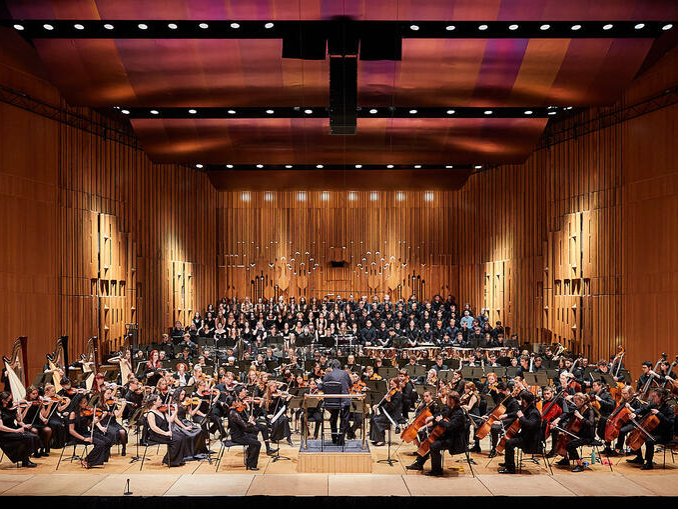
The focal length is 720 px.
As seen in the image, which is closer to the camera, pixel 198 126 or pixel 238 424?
pixel 238 424

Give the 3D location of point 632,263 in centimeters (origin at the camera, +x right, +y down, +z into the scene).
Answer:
(645, 20, 1576)

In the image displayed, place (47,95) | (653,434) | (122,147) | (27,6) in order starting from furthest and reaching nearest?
(122,147) > (47,95) > (27,6) > (653,434)

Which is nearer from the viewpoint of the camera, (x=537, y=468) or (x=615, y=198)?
(x=537, y=468)

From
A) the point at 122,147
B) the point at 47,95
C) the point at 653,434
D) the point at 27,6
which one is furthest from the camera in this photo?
the point at 122,147

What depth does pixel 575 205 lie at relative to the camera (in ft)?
58.6

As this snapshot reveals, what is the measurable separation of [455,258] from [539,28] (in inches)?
577

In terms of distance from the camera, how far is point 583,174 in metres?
17.5

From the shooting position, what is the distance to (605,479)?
865 cm

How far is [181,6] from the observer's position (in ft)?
37.4

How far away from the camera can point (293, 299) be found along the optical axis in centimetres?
2215

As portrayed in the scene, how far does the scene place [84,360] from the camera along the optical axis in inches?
587

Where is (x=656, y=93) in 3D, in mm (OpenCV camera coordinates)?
(6666, -3375, 15046)

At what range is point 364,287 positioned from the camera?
2614cm

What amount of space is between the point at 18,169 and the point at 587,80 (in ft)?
37.7

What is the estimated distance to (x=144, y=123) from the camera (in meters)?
16.7

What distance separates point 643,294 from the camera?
1542 centimetres

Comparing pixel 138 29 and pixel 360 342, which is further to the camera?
pixel 360 342

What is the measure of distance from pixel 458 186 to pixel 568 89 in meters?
10.3

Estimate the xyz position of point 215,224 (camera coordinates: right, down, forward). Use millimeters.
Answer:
(-4474, -1082, 25975)

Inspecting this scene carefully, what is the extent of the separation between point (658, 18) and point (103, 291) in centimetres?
1326

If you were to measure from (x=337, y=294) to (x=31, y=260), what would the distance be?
42.1ft

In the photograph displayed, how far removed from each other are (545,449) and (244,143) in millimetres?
10789
